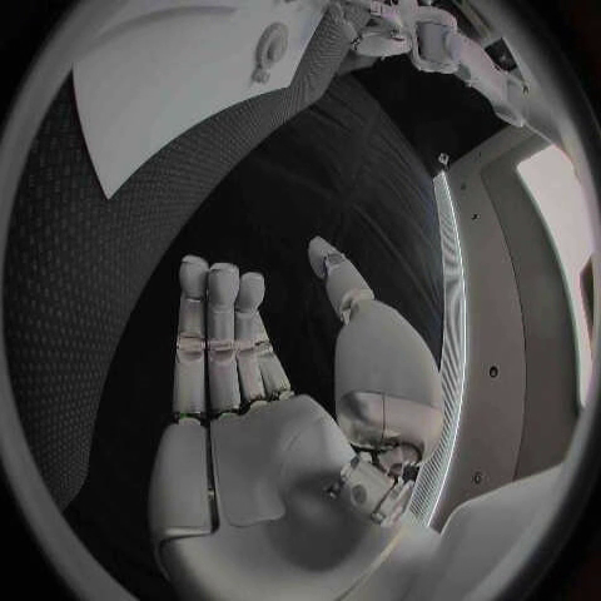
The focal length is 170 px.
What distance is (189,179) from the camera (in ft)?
0.64

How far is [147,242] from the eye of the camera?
6.78 inches

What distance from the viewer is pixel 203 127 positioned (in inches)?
5.91

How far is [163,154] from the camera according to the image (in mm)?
121

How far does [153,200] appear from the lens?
14.7 cm

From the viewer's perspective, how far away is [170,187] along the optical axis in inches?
6.51

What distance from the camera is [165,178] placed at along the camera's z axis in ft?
0.48

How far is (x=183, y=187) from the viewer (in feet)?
0.63

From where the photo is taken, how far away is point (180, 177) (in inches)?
6.82
